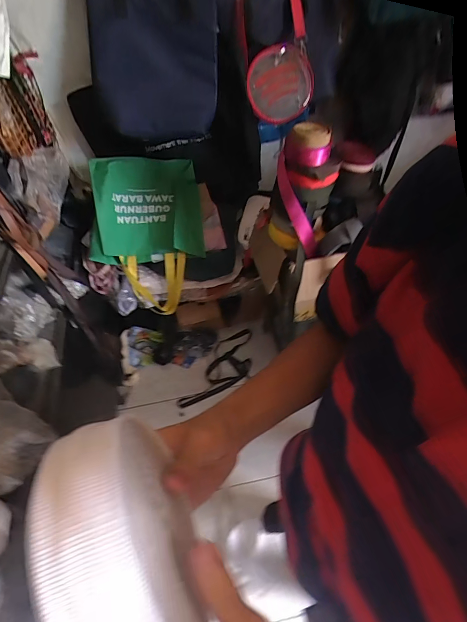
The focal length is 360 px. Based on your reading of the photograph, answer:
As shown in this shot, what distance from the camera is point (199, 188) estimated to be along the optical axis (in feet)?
4.585

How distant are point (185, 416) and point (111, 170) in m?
0.993

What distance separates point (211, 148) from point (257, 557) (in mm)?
1409

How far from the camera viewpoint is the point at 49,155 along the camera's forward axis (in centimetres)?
88.0

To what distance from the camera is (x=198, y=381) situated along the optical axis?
1605 millimetres

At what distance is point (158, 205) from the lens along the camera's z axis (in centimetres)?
128.9

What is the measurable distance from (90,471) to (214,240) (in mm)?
1224

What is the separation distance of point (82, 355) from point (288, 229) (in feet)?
3.084

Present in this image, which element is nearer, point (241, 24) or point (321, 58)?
point (241, 24)

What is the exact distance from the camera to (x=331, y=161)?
88.9cm

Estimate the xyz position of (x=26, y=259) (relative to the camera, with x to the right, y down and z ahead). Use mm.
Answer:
(-508, -126, 867)

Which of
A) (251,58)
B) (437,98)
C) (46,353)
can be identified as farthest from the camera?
(437,98)

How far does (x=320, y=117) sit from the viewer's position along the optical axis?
4.144 feet

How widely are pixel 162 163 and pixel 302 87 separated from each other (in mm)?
519

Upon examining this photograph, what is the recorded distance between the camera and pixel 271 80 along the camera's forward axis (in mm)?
1107

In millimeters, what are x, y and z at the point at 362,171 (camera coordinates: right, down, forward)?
(348, -376, 959)

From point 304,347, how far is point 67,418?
1.304 meters

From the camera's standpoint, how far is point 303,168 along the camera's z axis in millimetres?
880

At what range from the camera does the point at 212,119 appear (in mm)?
1183

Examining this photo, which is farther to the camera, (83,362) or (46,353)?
(83,362)

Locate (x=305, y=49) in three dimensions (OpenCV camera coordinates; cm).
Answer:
(22.3, -80.8, 109.5)

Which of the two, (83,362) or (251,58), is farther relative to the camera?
(83,362)

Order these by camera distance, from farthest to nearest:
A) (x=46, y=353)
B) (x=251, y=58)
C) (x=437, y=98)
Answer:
(x=437, y=98) > (x=251, y=58) > (x=46, y=353)
